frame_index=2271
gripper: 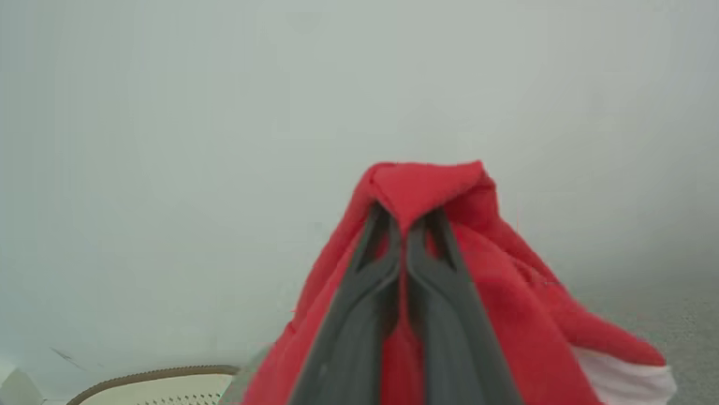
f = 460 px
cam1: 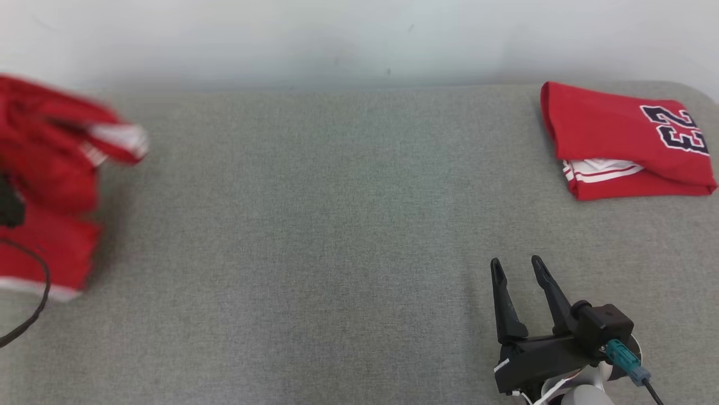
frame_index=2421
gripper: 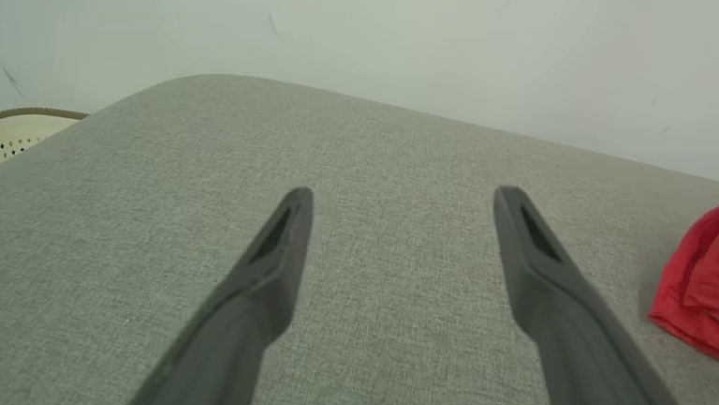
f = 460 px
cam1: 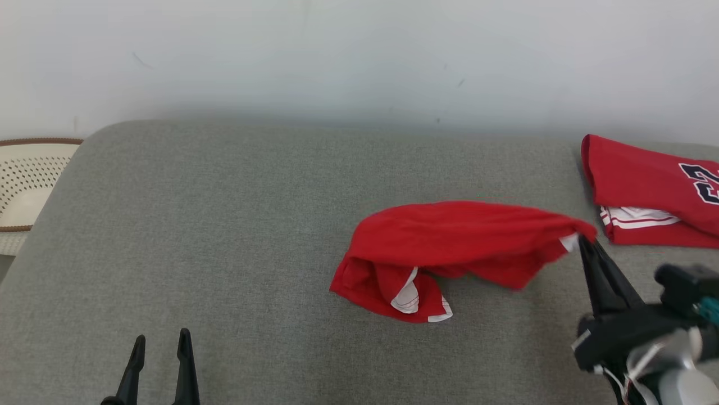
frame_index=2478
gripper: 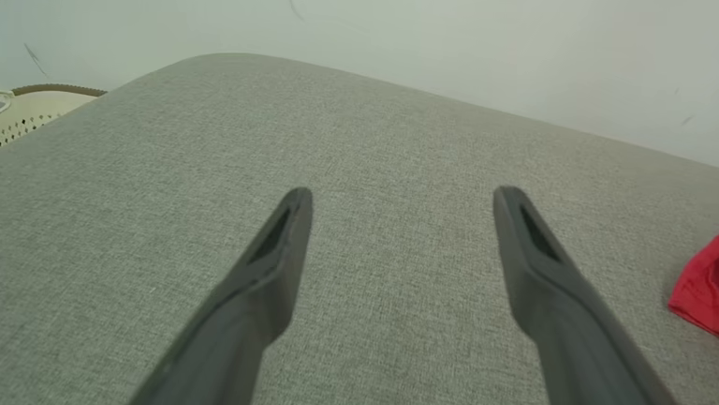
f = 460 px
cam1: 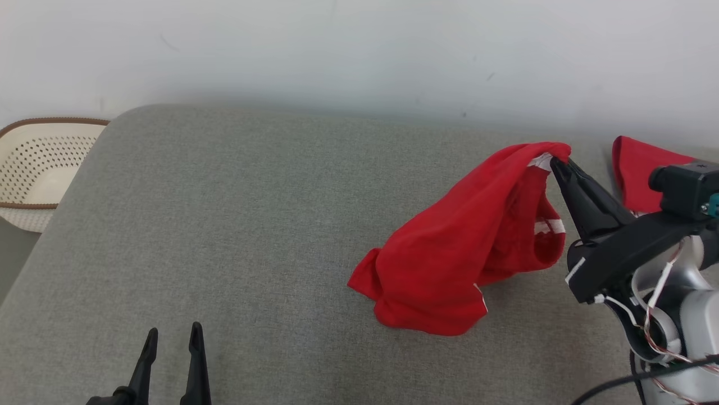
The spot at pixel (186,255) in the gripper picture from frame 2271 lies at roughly 21.6 inches from the camera.
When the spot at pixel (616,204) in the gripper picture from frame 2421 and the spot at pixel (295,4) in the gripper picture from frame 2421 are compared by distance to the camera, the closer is the spot at pixel (616,204) in the gripper picture from frame 2421.
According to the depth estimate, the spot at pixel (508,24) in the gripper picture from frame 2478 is 21.8 inches from the camera.
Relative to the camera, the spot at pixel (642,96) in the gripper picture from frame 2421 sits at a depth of 22.1 inches.
